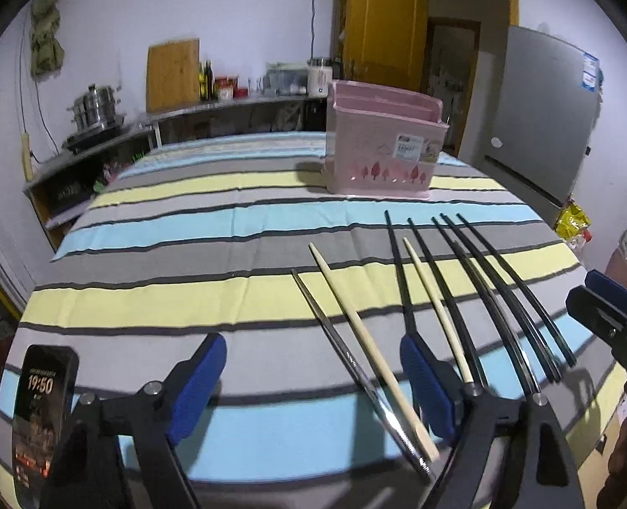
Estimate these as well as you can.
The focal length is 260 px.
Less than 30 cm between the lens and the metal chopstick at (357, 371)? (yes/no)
yes
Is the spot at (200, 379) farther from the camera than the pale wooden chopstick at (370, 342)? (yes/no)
no
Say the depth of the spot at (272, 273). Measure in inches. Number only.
8.1
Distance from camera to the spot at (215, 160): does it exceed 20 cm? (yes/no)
yes
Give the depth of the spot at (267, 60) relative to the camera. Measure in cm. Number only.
133.2
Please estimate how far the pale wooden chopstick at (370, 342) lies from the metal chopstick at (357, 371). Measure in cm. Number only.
2.2
